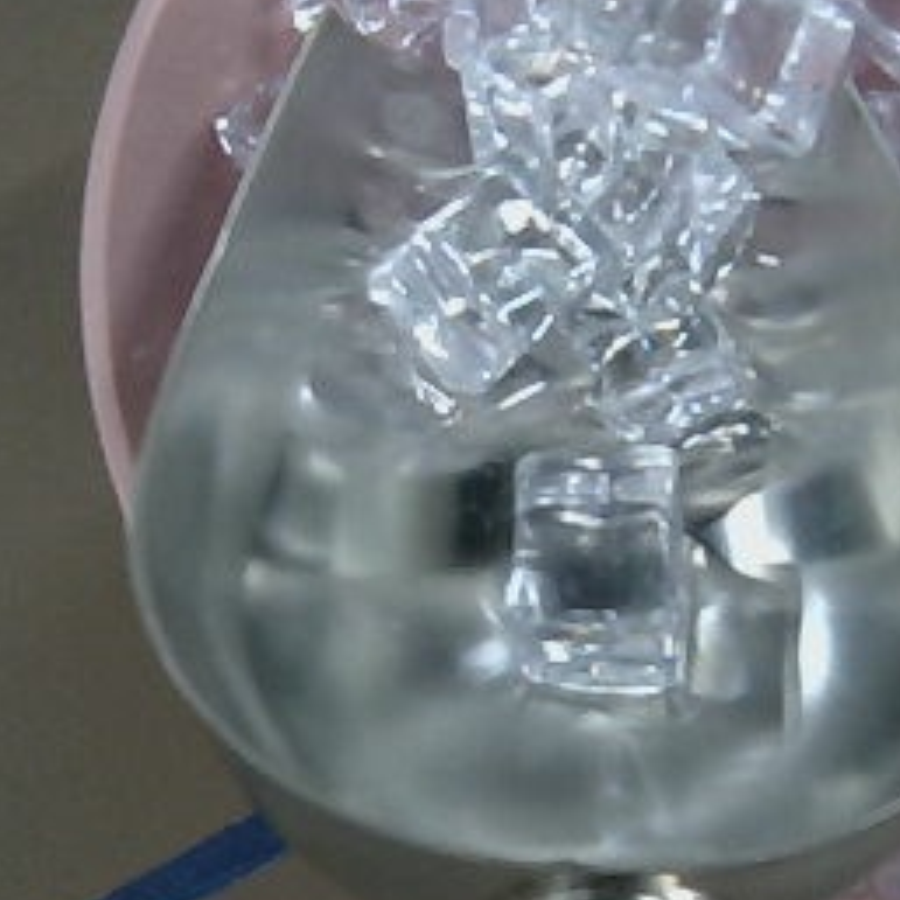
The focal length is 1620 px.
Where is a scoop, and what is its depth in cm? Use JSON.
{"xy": [316, 555], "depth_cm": 17.4}
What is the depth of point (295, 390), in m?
0.18
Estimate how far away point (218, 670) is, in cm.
16.3
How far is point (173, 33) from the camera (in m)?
0.23
